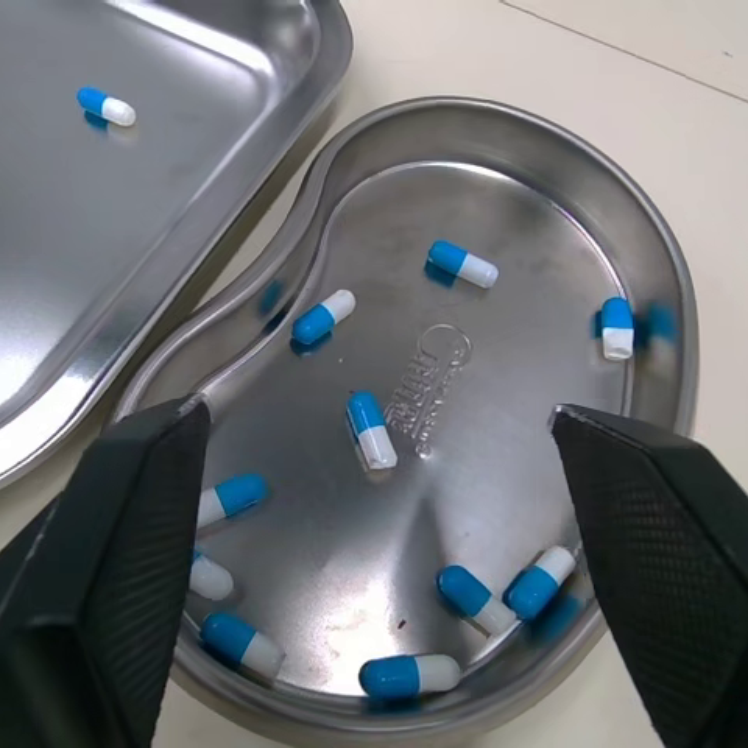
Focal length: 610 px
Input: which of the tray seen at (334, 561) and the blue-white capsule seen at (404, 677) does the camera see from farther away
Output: the tray
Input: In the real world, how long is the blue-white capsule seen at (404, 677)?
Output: 2.2 cm
